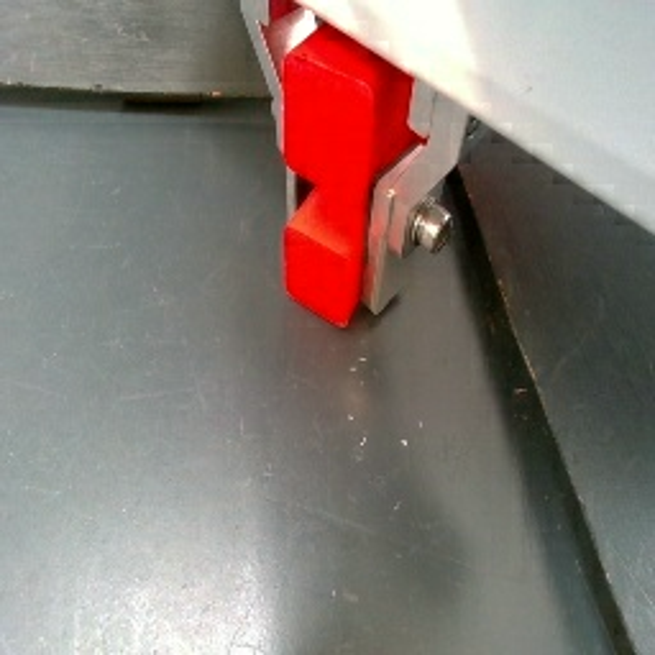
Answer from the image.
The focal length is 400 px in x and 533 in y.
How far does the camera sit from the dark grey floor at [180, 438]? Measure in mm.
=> 117
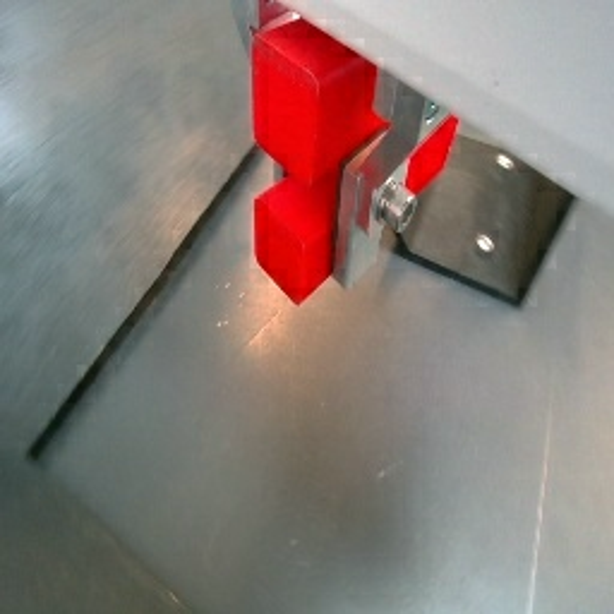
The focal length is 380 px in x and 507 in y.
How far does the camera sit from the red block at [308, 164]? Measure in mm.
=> 104
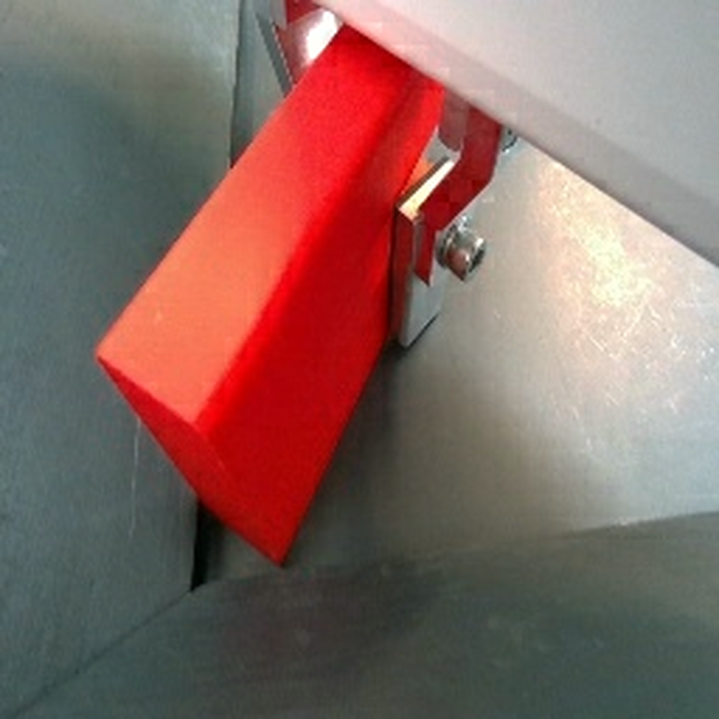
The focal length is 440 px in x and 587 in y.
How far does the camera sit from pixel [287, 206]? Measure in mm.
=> 84
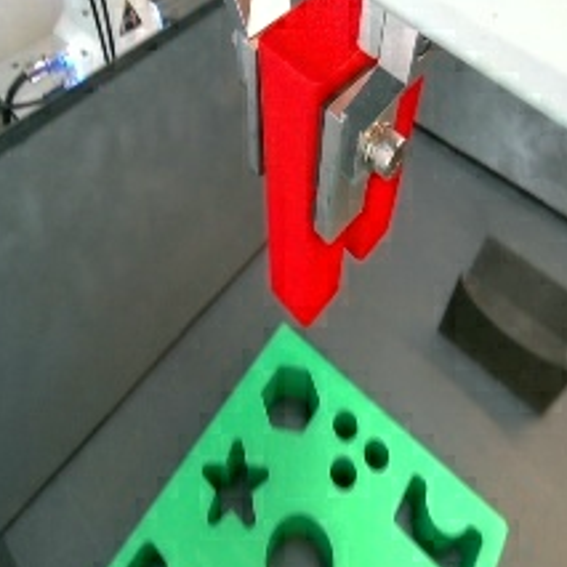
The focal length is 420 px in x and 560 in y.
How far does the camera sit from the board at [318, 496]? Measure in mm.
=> 344
